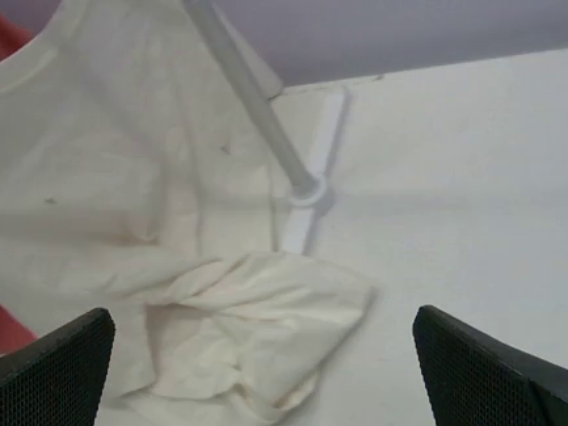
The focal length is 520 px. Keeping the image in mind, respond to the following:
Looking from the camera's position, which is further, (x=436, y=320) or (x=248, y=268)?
(x=248, y=268)

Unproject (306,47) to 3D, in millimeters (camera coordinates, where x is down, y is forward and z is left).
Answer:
(-246, 789, -33)

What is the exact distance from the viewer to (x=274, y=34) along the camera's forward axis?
782mm

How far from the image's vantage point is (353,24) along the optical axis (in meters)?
0.741

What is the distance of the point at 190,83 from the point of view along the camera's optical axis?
0.643m

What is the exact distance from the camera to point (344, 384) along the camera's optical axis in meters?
0.511

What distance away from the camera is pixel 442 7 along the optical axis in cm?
69.2

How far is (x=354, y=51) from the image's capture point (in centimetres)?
77.8

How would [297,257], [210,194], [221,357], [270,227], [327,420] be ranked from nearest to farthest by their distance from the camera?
[327,420] < [221,357] < [297,257] < [270,227] < [210,194]

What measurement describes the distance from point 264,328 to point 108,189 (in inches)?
8.87

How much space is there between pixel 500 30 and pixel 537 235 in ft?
1.025

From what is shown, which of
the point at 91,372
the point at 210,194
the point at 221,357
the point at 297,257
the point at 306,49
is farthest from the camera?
the point at 306,49

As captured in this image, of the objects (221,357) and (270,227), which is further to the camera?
(270,227)

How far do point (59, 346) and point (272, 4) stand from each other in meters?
0.707

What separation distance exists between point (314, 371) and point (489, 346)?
1.427 ft

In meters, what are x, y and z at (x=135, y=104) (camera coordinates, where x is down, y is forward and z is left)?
(-0.123, 0.588, 0.168)

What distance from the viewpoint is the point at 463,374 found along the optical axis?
115 millimetres

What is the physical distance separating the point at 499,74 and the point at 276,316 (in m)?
0.429

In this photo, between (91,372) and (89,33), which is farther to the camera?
(89,33)

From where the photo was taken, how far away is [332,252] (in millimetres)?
609

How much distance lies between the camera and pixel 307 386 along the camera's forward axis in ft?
1.680

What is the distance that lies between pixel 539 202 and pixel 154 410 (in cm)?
47.7

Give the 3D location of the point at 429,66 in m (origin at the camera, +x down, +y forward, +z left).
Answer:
(-0.209, 0.758, -0.208)
